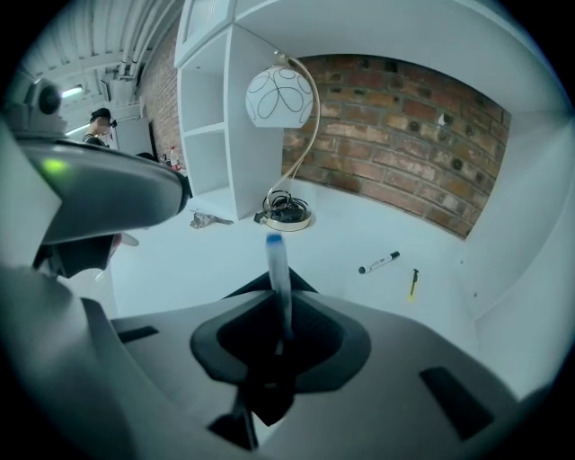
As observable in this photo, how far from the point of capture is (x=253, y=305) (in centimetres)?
7.8

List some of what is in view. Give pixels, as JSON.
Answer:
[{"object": "blue-capped pen", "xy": [278, 278]}]

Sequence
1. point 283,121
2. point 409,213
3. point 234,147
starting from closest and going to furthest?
1. point 283,121
2. point 234,147
3. point 409,213

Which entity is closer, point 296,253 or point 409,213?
point 296,253

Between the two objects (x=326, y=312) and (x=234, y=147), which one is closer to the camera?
(x=326, y=312)

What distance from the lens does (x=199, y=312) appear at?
0.199ft

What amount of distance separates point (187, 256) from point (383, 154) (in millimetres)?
623

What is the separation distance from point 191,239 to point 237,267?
16.8 centimetres

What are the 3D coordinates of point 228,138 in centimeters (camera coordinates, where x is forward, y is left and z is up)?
(26.3, 12.9, 19.4)

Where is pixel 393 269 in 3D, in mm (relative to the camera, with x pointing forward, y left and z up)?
(263, -257, -108)

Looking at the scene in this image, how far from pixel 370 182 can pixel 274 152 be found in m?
0.344

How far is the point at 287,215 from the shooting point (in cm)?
34.0

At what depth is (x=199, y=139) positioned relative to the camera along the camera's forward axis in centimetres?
40.4

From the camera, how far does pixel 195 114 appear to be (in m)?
0.348

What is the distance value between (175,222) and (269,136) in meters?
0.406

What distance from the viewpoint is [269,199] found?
338mm

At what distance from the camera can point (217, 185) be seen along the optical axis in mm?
569

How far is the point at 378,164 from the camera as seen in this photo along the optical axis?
14.66 inches
